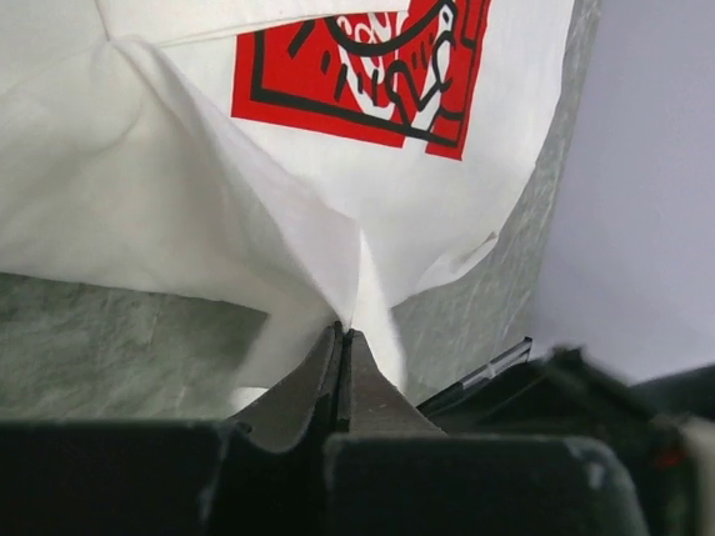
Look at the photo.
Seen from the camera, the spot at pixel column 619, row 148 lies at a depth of 70.4 cm.
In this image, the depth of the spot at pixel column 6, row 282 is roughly 17.5 cm.
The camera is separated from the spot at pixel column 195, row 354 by 25.1 cm.
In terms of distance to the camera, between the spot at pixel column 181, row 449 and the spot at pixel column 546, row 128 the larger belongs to the spot at pixel column 546, row 128.
